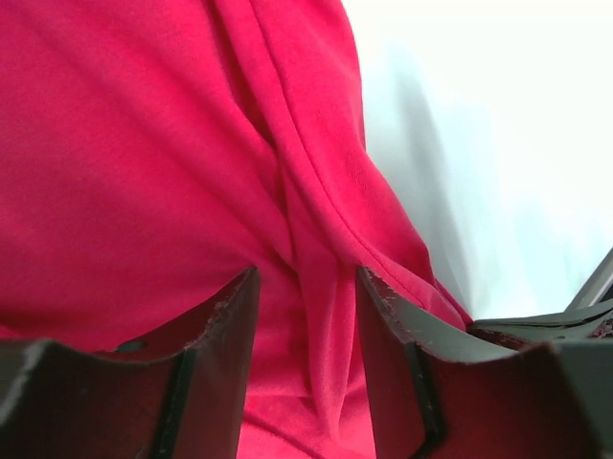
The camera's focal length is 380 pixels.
> is the pink cloth at <144, 143> closer than 30 cm to the camera
True or false?
True.
> Say the depth of pixel <276, 204>.
About 14.8 cm.
> So which is further, pixel <442, 20> or pixel <223, 91>?
Pixel <442, 20>.
